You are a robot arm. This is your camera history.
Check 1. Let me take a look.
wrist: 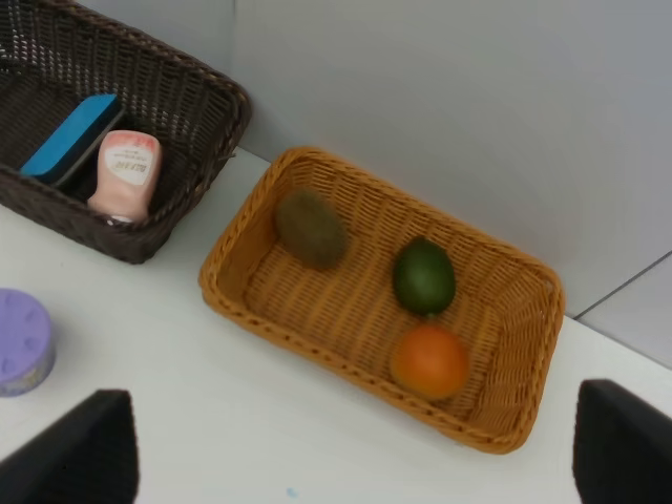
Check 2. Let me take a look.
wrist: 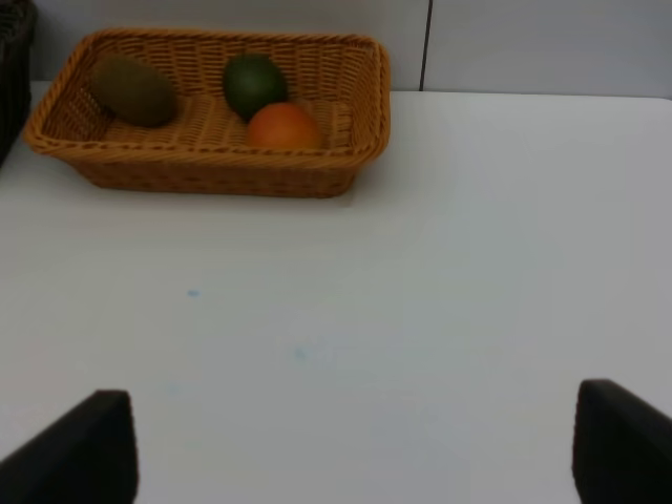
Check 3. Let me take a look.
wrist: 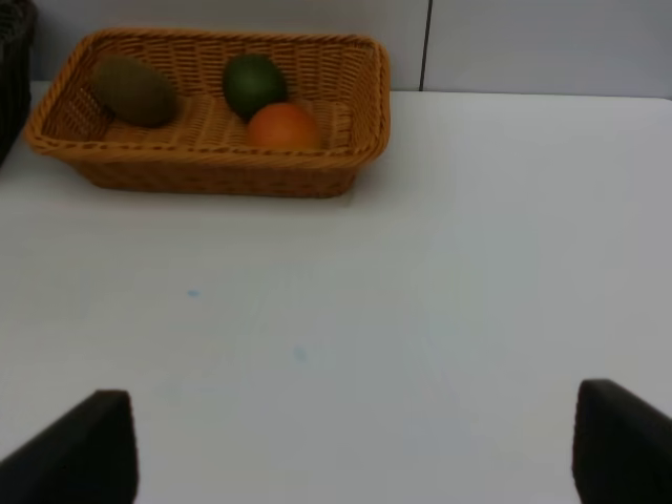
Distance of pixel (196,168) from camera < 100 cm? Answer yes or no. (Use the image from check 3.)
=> Yes
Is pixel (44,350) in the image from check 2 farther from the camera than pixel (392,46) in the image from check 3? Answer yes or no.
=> No
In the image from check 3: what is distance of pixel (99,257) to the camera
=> 51.2 cm
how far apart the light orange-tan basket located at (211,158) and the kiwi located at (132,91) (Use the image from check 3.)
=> 14.3 cm
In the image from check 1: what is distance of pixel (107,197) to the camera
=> 56.8 cm
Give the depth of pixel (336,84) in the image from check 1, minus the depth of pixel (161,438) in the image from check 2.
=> 14.8 cm
